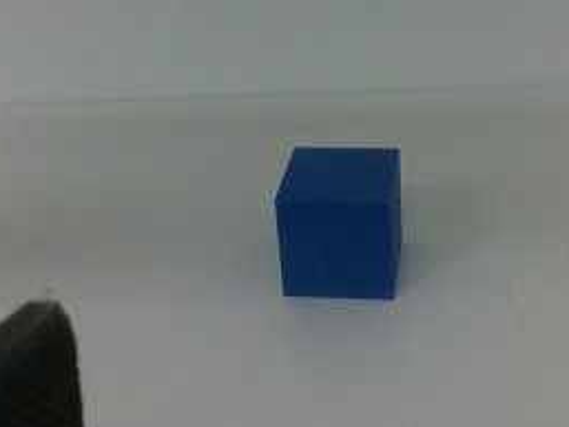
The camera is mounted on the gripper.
The blue cube is roughly 0.05 metres across.
From the lens, the blue cube is about 0.42 metres away.
